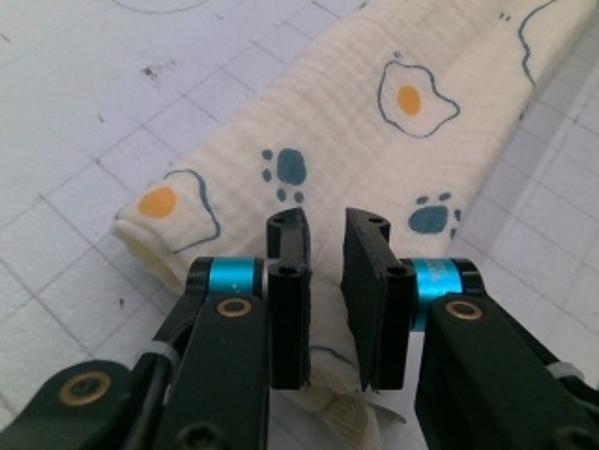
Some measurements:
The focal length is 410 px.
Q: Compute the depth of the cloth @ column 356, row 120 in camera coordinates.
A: 125 mm
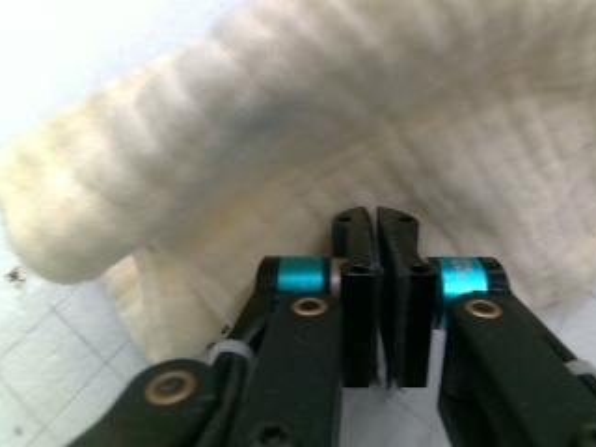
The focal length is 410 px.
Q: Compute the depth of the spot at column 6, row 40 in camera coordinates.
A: 184 mm
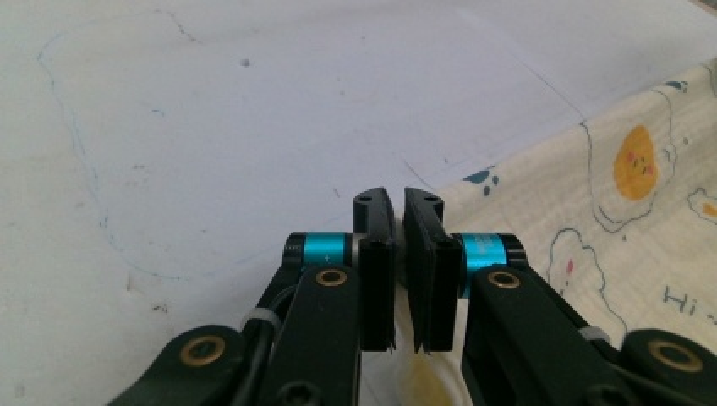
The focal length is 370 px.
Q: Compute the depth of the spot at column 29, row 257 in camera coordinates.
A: 131 mm
